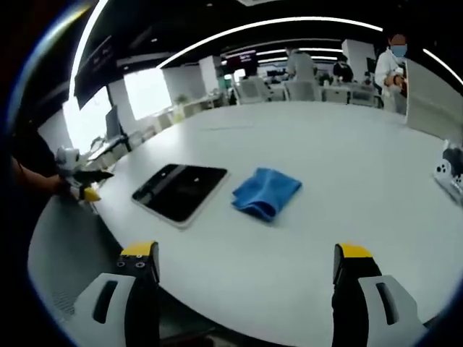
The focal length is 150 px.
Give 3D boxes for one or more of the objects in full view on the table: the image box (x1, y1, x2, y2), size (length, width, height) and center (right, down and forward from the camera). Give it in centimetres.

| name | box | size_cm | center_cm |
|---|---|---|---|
| blue cloth | [232, 168, 302, 222] | [9.6, 8.8, 3.1] | [5.3, 2.7, 23.7] |

